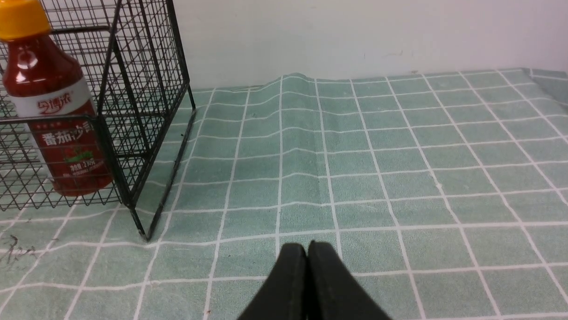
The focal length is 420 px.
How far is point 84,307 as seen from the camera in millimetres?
296

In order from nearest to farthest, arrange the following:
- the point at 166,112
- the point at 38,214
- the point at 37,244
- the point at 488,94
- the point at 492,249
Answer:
the point at 492,249
the point at 37,244
the point at 38,214
the point at 166,112
the point at 488,94

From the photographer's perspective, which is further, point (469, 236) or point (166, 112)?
point (166, 112)

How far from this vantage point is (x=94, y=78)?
22.59 inches

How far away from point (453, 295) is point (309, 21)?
37.9 cm

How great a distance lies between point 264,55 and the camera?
0.567m

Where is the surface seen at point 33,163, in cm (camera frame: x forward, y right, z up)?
(43.7, -25.7, -0.3)

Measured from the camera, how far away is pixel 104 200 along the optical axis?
1.291 feet

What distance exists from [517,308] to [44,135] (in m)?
0.341

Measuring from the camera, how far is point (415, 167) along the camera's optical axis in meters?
0.412

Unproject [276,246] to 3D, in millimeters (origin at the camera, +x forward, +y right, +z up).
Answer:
(334, -6, -69)

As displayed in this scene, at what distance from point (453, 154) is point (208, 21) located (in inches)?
13.13

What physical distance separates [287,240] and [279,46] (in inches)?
12.13

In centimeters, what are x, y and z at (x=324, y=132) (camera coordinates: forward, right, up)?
(47.6, 4.5, 3.0)

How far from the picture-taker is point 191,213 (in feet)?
1.227

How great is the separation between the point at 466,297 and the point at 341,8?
1.244ft

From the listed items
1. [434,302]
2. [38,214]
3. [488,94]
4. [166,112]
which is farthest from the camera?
[488,94]

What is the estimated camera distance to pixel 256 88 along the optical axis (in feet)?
1.899

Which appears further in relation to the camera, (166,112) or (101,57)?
(101,57)

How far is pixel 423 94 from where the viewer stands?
0.542 m

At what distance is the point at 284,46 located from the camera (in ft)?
1.836

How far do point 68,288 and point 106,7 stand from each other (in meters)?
0.361

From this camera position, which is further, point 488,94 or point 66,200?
point 488,94
